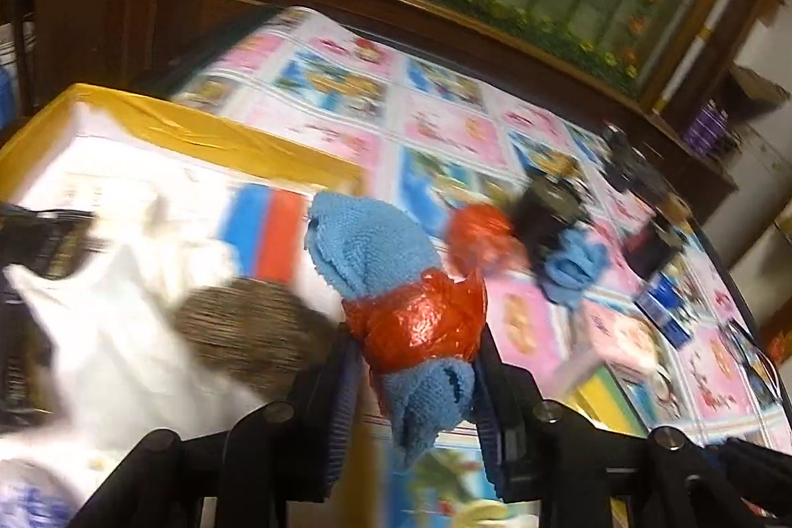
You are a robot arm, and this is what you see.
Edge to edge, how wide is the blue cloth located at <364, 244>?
0.031m
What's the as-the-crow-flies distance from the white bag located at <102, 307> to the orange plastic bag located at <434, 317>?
0.143m
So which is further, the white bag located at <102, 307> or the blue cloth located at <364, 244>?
the white bag
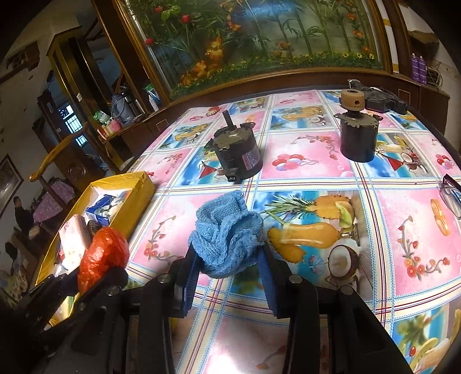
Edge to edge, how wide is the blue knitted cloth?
0.048m
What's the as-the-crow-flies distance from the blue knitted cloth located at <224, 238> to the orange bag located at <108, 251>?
0.088m
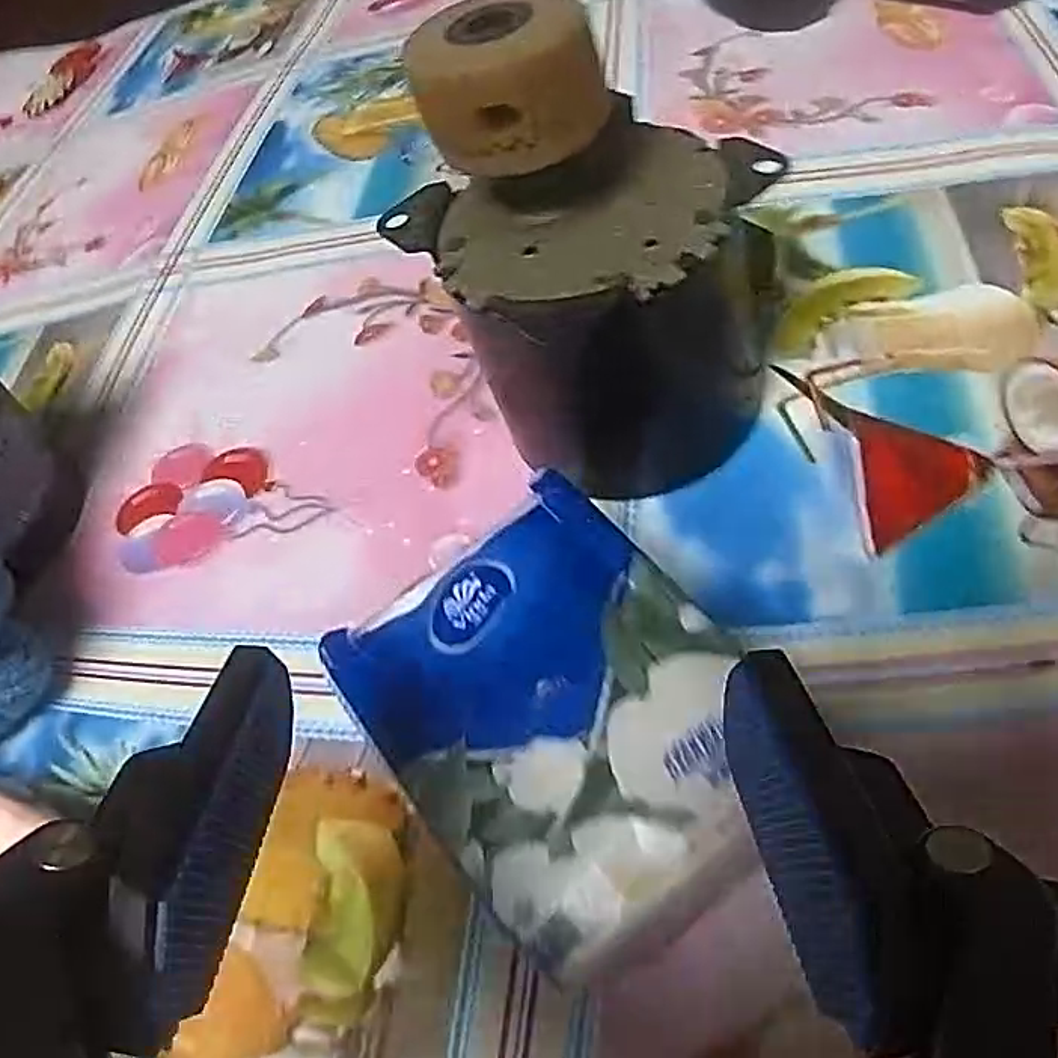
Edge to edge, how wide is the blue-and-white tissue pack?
0.054m
